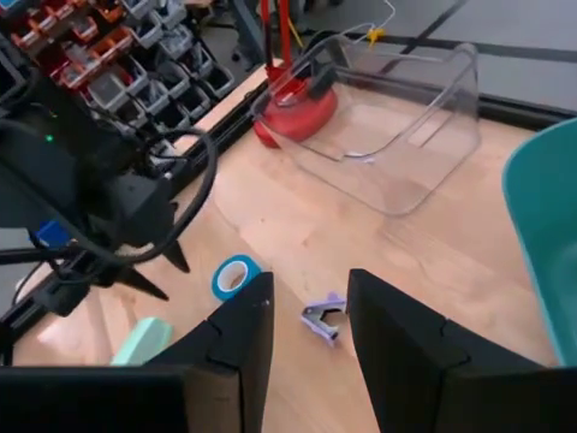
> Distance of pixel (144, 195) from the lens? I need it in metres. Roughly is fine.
0.29 metres
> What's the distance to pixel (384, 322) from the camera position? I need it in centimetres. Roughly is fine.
8 centimetres
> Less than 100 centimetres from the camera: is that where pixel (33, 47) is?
No
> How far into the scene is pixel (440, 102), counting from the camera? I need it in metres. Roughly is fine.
0.37 metres
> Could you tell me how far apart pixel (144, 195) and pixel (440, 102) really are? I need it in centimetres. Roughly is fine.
28 centimetres
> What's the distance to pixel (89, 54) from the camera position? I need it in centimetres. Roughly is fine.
209 centimetres
